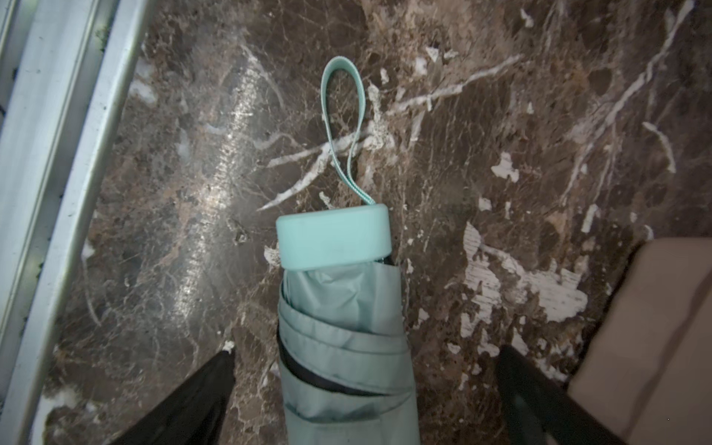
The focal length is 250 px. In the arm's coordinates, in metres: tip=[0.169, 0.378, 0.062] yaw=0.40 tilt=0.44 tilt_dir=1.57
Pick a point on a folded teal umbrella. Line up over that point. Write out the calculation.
Folded teal umbrella: pixel (343, 326)
Spot straight below the gripper: (359, 348)
Offset right in the image ≈ -0.007 m
Offset up in the image ≈ 0.007 m
Image right, in the arm's axes = (cos(yaw), sin(yaw)) = (cos(0.40), sin(0.40)) = (0.921, 0.389)
Image up, in the arm's axes = (-sin(yaw), cos(yaw)) = (-0.389, 0.921)
Move = offset right × image right + offset up × image up = -0.007 × (0.921, 0.389) + 0.007 × (-0.389, 0.921) = (-0.009, 0.004) m
Target = tip + move = (0.169, 0.378) + (-0.009, 0.004) = (0.160, 0.382) m
Distance to move = √((-0.009)² + 0.004²) = 0.010 m
Lined up to begin with (within 0.02 m)? 0.010 < 0.02, so yes
